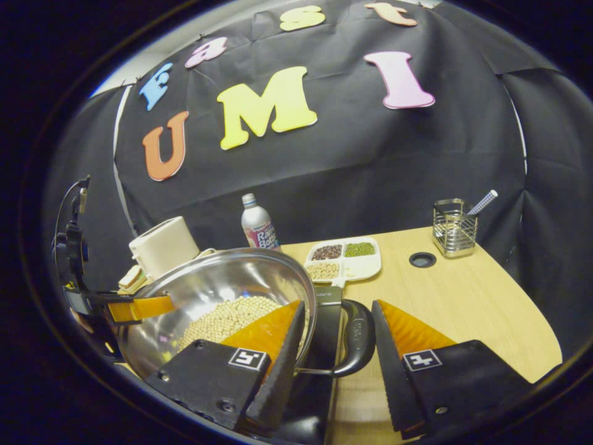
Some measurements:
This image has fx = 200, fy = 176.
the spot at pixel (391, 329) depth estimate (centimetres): 8.8
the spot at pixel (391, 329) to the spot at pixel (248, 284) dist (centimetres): 23.2
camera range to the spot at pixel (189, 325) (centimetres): 23.0
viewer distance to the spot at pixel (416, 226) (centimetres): 54.8
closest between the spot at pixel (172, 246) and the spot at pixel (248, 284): spot at pixel (248, 284)
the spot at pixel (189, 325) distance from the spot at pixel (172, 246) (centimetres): 40.8
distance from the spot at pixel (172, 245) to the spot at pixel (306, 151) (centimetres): 54.6
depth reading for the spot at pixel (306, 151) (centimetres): 57.7
